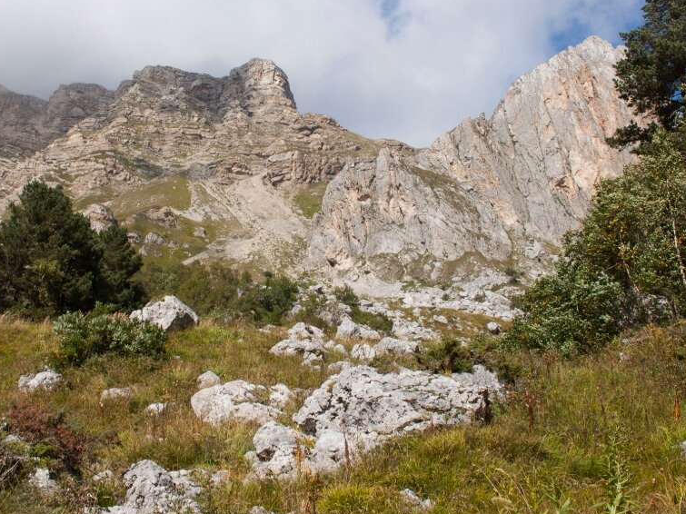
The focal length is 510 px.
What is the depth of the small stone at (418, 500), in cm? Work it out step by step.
Edges: (400, 491), (432, 507)
Real size ~ 37.1 cm
Size in the image = sqrt((432 - 400)**2 + (507 - 491)**2) = 36 px
Distance from the camera = focal length * real size / size in the image = 510 * 37.1 / 36 = 525.6 cm
